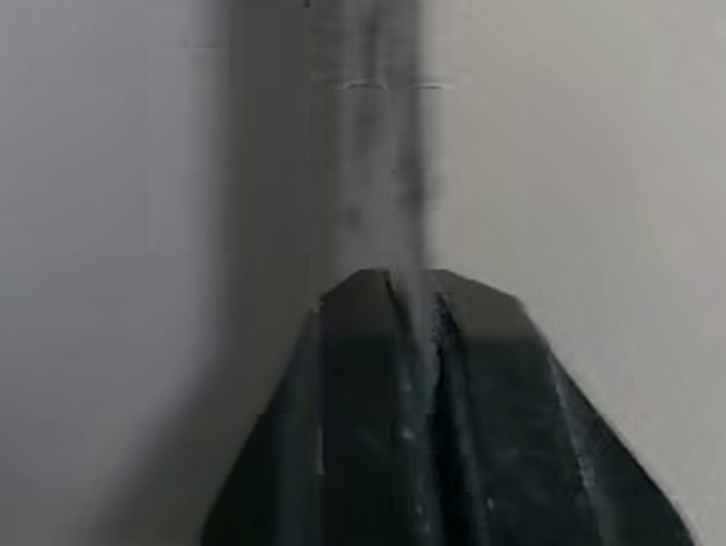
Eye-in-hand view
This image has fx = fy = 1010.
<question>Which one is more in the foreground, the surface at (x=1, y=326) or the surface at (x=404, y=306)?
(1) the surface at (x=404, y=306)
(2) the surface at (x=1, y=326)</question>
<answer>1</answer>
<question>what depth is the surface at (x=257, y=247) at
(1) 11cm
(2) 19cm</question>
<answer>1</answer>
<question>How far off is the surface at (x=590, y=191) from whoever took this picture?
(1) 11cm
(2) 18cm</question>
<answer>1</answer>
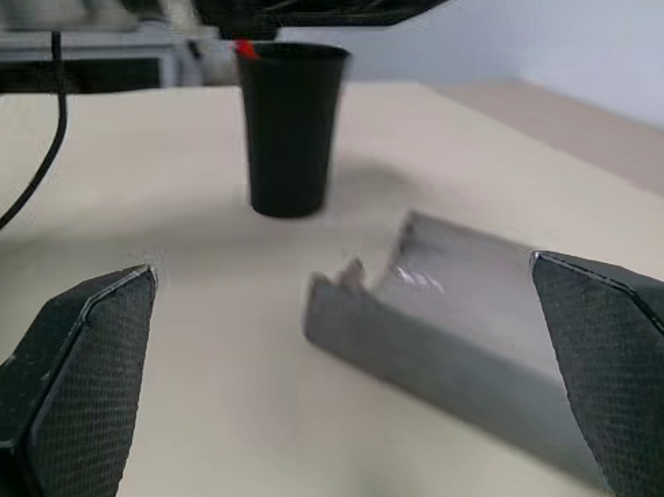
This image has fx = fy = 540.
<question>Which one is more in the foreground, the surface at (x=630, y=407) or the surface at (x=262, y=72)?
(1) the surface at (x=630, y=407)
(2) the surface at (x=262, y=72)</question>
<answer>1</answer>
<question>what depth is the surface at (x=428, y=365) at
(1) 38cm
(2) 15cm
(3) 24cm
(4) 9cm</question>
<answer>3</answer>
<question>How far off is the surface at (x=571, y=373) from whoever took this picture?
(1) 9cm
(2) 4cm
(3) 40cm
(4) 19cm</question>
<answer>1</answer>
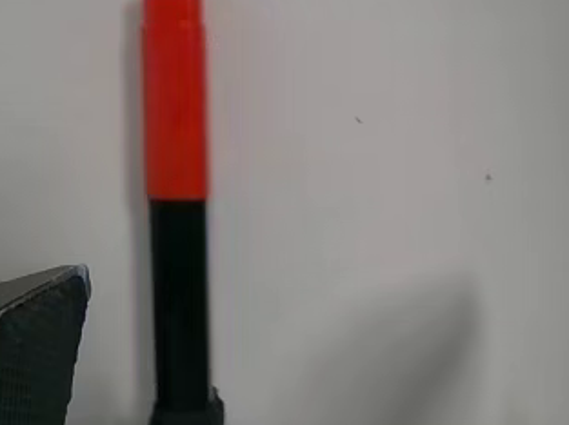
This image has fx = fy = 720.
<question>what depth is the surface at (x=168, y=360) at
(1) 12cm
(2) 2cm
(3) 3cm
(4) 6cm</question>
<answer>1</answer>
<question>How far off is the surface at (x=59, y=291) from whoever took this picture?
(1) 19cm
(2) 9cm</question>
<answer>2</answer>
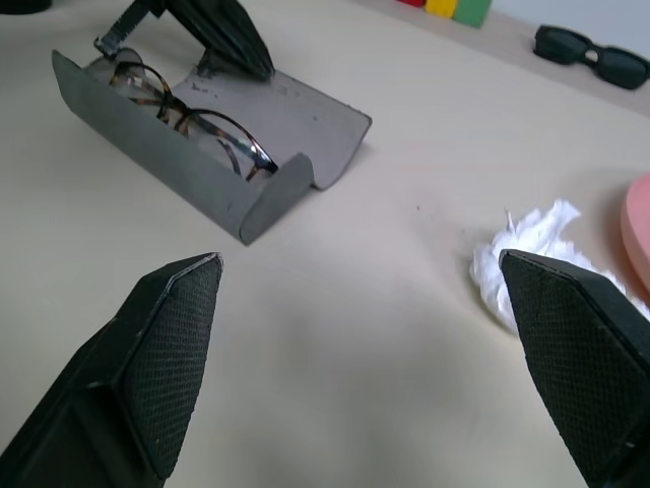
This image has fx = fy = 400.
<question>what depth is the surface at (x=85, y=116) at
(1) 25cm
(2) 9cm
(3) 15cm</question>
<answer>1</answer>
<question>How far off is the surface at (x=234, y=179) from whoever took this picture?
(1) 19cm
(2) 38cm</question>
<answer>1</answer>
